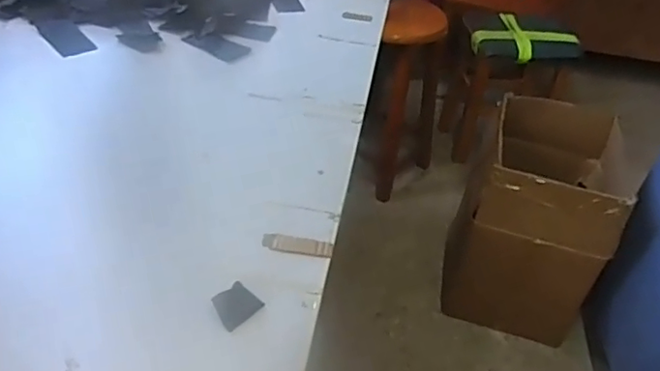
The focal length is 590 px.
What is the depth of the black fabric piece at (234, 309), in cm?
57.0
